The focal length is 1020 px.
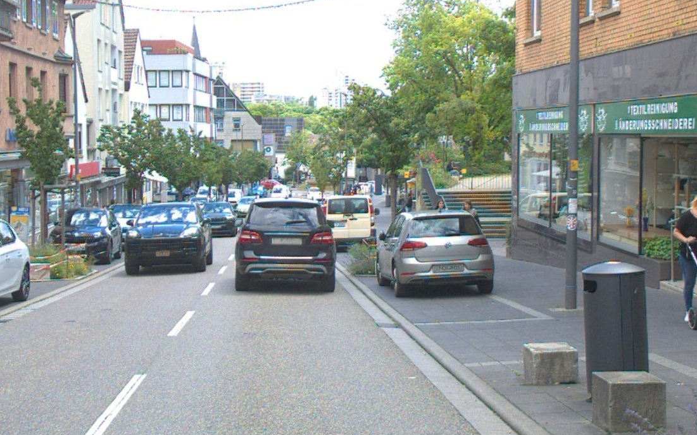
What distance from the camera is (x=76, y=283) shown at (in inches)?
904

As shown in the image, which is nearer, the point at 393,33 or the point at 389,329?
the point at 389,329

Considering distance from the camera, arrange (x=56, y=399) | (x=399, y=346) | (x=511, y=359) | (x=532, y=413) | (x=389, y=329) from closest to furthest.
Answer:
(x=532, y=413) < (x=56, y=399) < (x=511, y=359) < (x=399, y=346) < (x=389, y=329)

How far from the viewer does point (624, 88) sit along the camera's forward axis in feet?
63.1

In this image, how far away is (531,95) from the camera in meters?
25.9

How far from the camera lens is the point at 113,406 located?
816 cm

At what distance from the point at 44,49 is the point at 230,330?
29.8 metres

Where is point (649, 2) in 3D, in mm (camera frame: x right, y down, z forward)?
(5231, -3586, 18037)

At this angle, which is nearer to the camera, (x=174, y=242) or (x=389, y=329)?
(x=389, y=329)

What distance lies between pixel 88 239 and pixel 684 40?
17.7 metres

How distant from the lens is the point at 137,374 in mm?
9843

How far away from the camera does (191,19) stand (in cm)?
2788

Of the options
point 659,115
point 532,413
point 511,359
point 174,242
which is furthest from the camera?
point 174,242

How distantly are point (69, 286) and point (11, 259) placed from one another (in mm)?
5353

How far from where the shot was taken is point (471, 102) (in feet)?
215

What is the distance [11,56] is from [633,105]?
2384 centimetres

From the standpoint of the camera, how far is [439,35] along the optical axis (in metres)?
66.8

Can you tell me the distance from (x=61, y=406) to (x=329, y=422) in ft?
7.48

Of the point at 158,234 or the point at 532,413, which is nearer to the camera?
the point at 532,413

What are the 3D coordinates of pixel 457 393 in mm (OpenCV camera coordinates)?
(949, 1474, 9028)

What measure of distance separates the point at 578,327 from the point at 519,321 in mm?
1030

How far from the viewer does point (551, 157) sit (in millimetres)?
24024

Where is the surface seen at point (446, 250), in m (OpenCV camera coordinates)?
(1.68, 0.53, 17.64)
